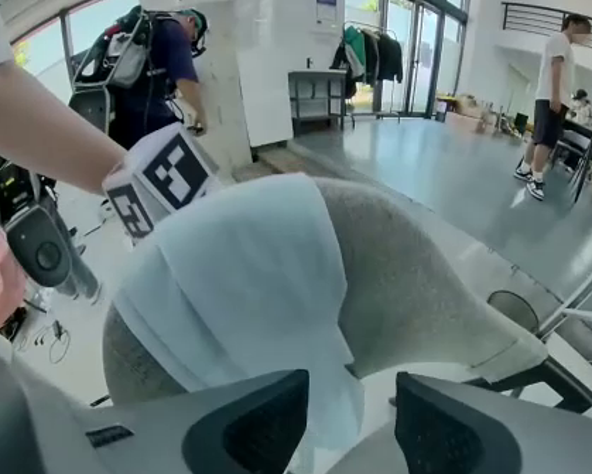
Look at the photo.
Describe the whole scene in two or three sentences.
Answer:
A light blue cloth is draped over the curved grey back of a chair, with the dark-tipped jaws of a gripper in front of it. Behind it is a bright room with a shiny floor, glass doors and clothes hanging on a rack. One person wearing a backpack and headgear stands at the left, and another in a white top and dark shorts stands at the right.
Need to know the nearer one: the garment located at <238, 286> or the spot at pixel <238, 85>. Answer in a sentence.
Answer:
The closer one is the garment located at <238, 286>.
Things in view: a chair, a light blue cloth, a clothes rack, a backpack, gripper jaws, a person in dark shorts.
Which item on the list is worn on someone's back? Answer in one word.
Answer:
Backpack
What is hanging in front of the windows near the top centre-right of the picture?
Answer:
Clothes on a rack
